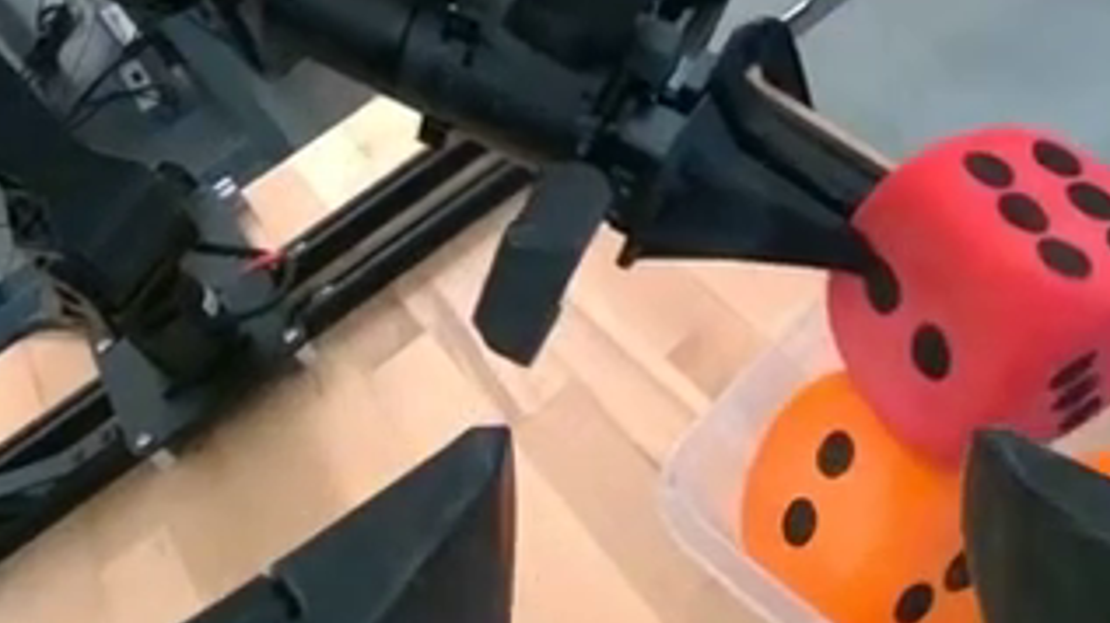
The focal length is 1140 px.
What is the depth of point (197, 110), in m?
2.20
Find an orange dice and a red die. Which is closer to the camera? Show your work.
Orange dice: pixel (849, 502), depth ≈ 37.6 cm
Red die: pixel (1006, 327), depth ≈ 32.6 cm
Compare the depths: 32.6 < 37.6
Closer: red die
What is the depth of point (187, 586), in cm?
63.4
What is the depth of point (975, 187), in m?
0.34
